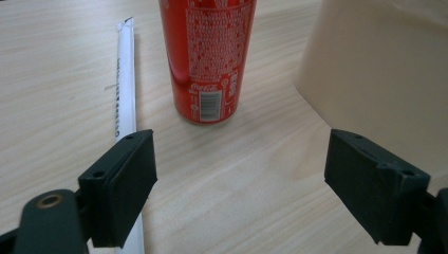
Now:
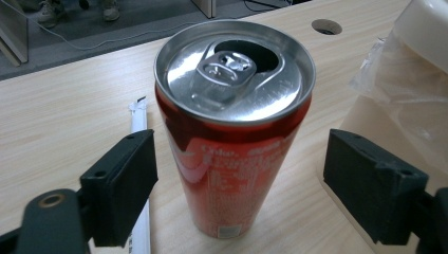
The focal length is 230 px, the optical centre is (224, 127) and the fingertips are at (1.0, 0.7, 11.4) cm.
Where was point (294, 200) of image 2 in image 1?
[272, 101]
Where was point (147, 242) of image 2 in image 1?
[133, 123]
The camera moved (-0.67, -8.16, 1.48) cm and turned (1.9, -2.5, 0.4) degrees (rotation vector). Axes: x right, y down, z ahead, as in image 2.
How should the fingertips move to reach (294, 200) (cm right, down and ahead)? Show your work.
Same point in image 1: (272, 101)
Lens distortion: small
Corrected for the turn = (272, 101) rotated by (-1.9, 2.5, -0.4) degrees = (282, 108)
Shift in y = 108 − 200 = -92 px
Pixels from centre = 108 − 127 = -19 px
Depth = (focal length × move down − pixels from centre × move ahead) ÷ shift = (230 × (-8.16) − (-19) × 1.48) ÷ (-92) = (-1876.8 − (-28.12)) ÷ (-92) = -1848.68 ÷ (-92) = 20.1 cm
Right of the camera = (x − centre x) × depth ÷ focal length = (294 − 224) × 20.1 ÷ 230 = 6.1 cm
Down from the camera = (y − centre y) × depth ÷ focal length = (200 − 127) × 20.1 ÷ 230 = 6.4 cm
Offset = (right, down, depth) − fingertips = (6.1, 6.4, 20.1) − (1.0, 0.7, 11.4) = (5.1, 5.7, 8.7) cm
Between the fingers? no
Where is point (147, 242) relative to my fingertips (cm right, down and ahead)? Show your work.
Same point in image 1: (133, 123)
Lens distortion: small
Corrected for the turn = (133, 123) rotated by (-1.9, 2.5, -0.4) degrees = (144, 131)
Shift in y = 131 − 242 = -111 px
Pixels from centre = 131 − 127 = 4 px
Depth = (focal length × move down − pixels from centre × move ahead) ÷ shift = (230 × (-8.16) − 4 × 1.48) ÷ (-111) = (-1876.8 − 5.92) ÷ (-111) = -1882.72 ÷ (-111) = 17.0 cm
Right of the camera = (x − centre x) × depth ÷ focal length = (147 − 224) × 17.0 ÷ 230 = -5.7 cm
Down from the camera = (y − centre y) × depth ÷ focal length = (242 − 127) × 17.0 ÷ 230 = 8.5 cm
Offset = (right, down, depth) − fingertips = (-5.7, 8.5, 17.0) − (1.0, 0.7, 11.4) = (-6.7, 7.8, 5.6) cm
Between the fingers? no
